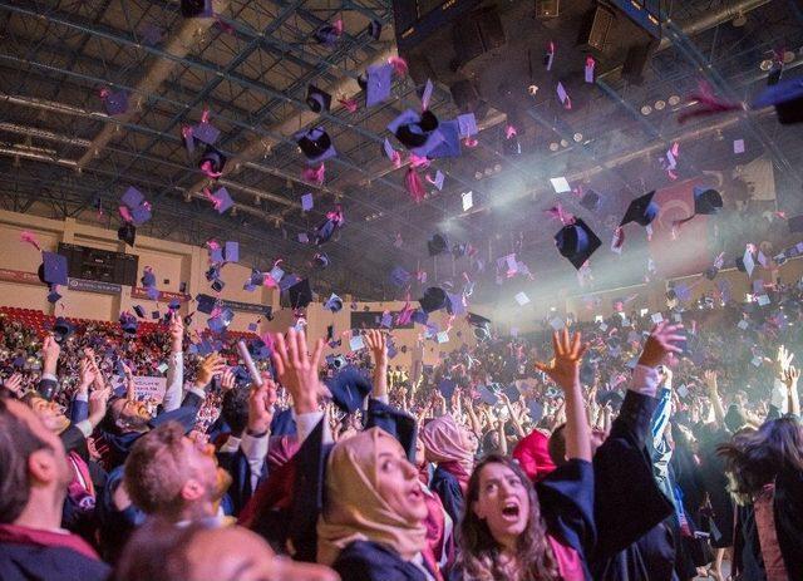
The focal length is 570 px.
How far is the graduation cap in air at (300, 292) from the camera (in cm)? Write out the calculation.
Endpoints: (300, 279), (300, 309)
Actual size ~ 34.8 cm
Size in pixels = 309 - 279 = 30 px
Distance = focal length * actual size / size in pixels = 570 * 34.8 / 30 = 661.2 cm
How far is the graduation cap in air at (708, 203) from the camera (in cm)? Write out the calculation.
Endpoints: (693, 201), (723, 201)
Actual size ~ 31.7 cm
Size in pixels = 723 - 693 = 30 px
Distance = focal length * actual size / size in pixels = 570 * 31.7 / 30 = 602.3 cm
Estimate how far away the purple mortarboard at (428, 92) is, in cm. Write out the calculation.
Endpoints: (431, 79), (422, 110)
Actual size ~ 34.1 cm
Size in pixels = sqrt((431 - 422)**2 + (110 - 79)**2) = 32 px
Distance = focal length * actual size / size in pixels = 570 * 34.1 / 32 = 607.4 cm
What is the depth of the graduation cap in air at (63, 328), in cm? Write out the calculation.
Endpoints: (61, 316), (61, 343)
Actual size ~ 28.7 cm
Size in pixels = 343 - 316 = 27 px
Distance = focal length * actual size / size in pixels = 570 * 28.7 / 27 = 605.9 cm
